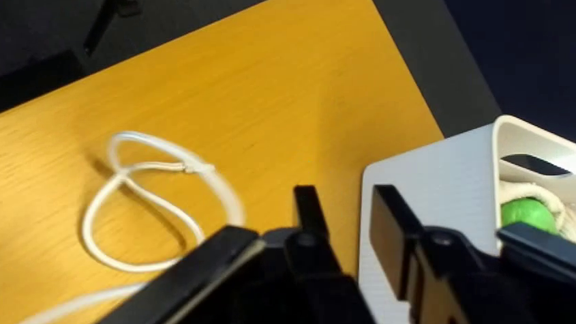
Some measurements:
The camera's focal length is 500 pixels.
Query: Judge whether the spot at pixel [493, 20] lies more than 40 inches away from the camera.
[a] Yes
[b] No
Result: a
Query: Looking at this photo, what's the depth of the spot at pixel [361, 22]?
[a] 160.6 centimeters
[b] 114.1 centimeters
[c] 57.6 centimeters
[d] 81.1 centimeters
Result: c
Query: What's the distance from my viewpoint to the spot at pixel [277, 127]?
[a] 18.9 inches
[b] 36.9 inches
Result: a
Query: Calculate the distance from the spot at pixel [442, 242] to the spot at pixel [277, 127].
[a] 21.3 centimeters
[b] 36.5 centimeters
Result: b
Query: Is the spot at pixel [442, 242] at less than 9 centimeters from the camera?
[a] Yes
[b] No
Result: b
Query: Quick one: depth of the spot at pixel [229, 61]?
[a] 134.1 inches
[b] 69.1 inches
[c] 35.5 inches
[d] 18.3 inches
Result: d
